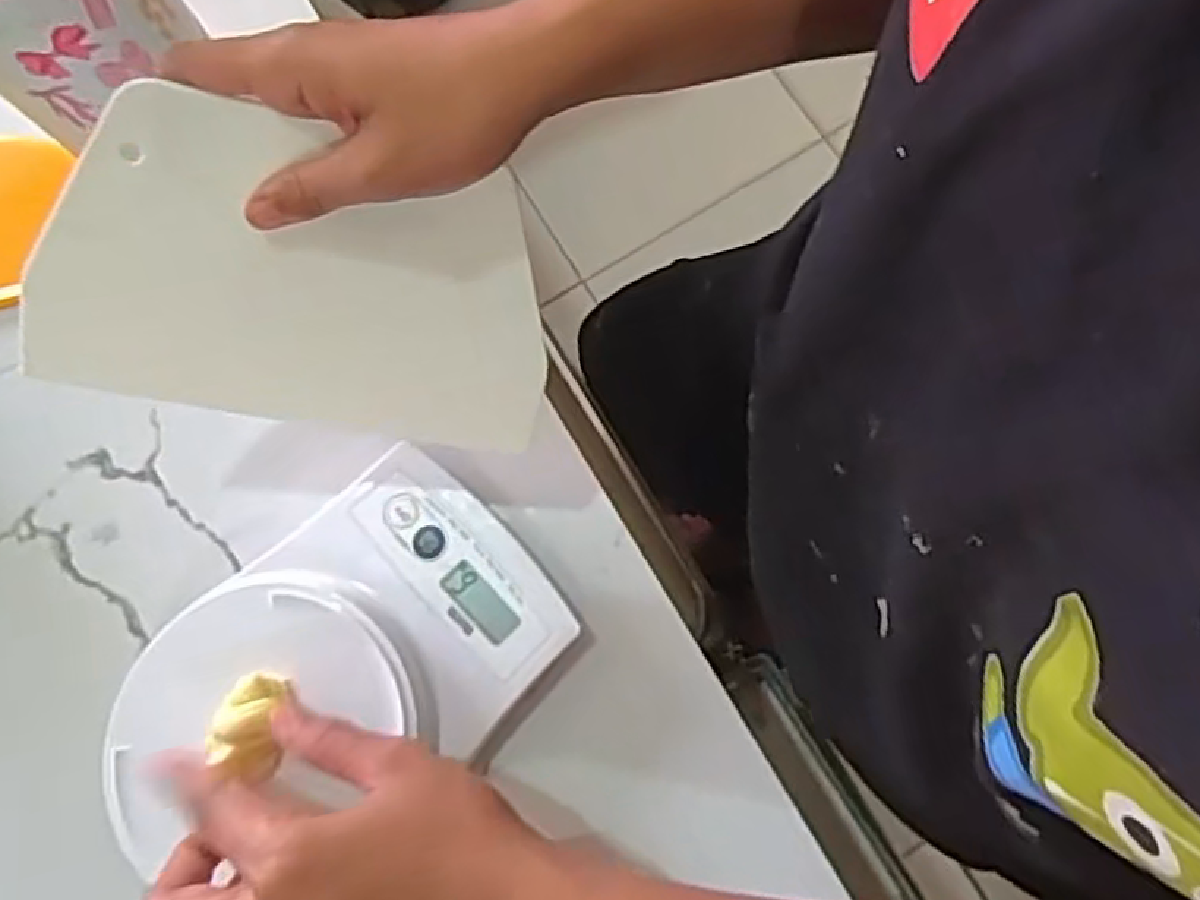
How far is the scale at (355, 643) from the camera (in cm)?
42.7
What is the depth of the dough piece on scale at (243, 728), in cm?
39.1
